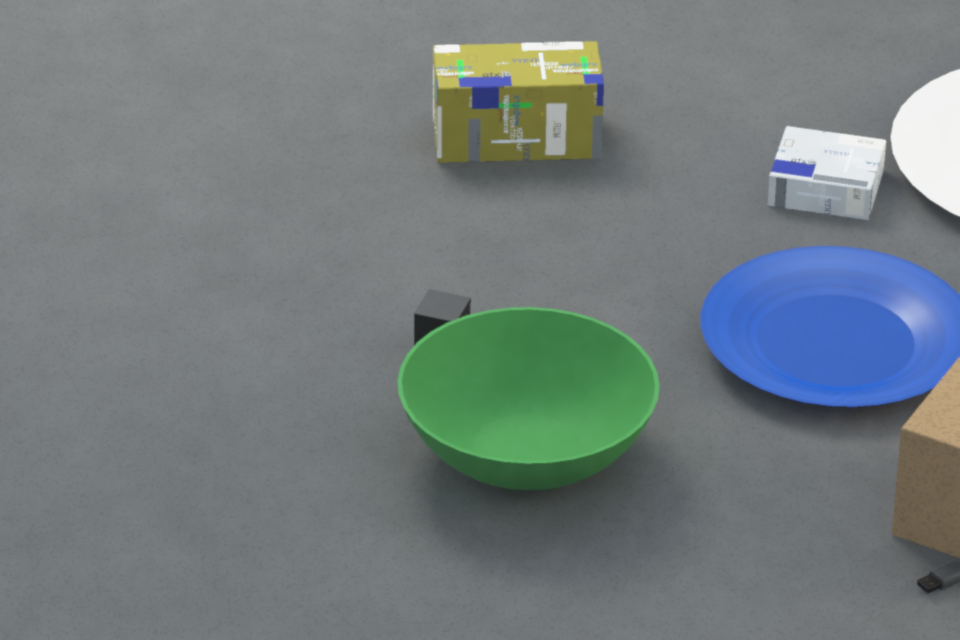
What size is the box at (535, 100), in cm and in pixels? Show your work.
Real span ≈ 13.3 cm
Endpoints: (433, 104), (603, 99)
Span in pixels = √((603 − 433)² + (104 − 99)²) = 170 px
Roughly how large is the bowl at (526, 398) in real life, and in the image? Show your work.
Real span ≈ 18.0 cm
Endpoints: (400, 398), (657, 398)
Span in pixels = 657 − 400 = 257 px
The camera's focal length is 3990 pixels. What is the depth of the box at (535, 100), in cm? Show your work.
Depth = focal length × real span / span in pixels = 3990 × 13.3 / 170 = 312.2 cm
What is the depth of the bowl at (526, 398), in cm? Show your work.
Depth = focal length × real span / span in pixels = 3990 × 18.0 / 257 = 279.5 cm
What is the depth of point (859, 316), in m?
2.968
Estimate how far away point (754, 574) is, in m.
2.728
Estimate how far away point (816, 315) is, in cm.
296.9
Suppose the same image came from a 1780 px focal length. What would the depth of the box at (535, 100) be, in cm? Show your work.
Depth = focal length × real span / span in pixels = 1780 × 13.3 / 170 = 139.3 cm
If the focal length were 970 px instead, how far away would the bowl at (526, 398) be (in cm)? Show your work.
Depth = focal length × real span / span in pixels = 970 × 18.0 / 257 = 67.9 cm
